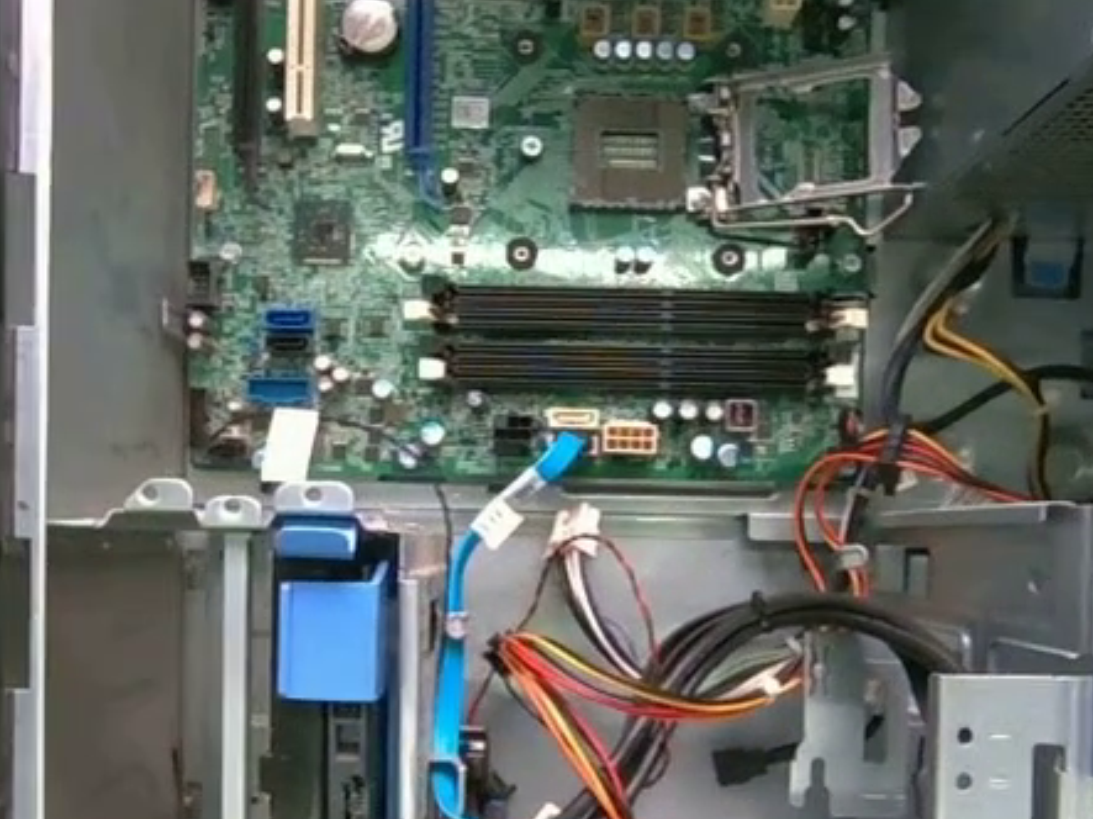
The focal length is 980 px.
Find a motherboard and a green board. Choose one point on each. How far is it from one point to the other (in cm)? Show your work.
Motherboard: at (521, 196), depth ≈ 35.6 cm
Green board: at (339, 230), depth ≈ 35.4 cm
Gap in the image plane ≈ 6.8 cm
Depth gap = 35.6 - 35.4 = 0.2 cm
Total distance = sqrt(gap in the image plane^2 + depth gap^2) = sqrt(6.8^2 + 0.2^2) = 6.8 cm
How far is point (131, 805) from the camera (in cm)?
31.1
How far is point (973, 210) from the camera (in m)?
0.334
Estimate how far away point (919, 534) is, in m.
0.305
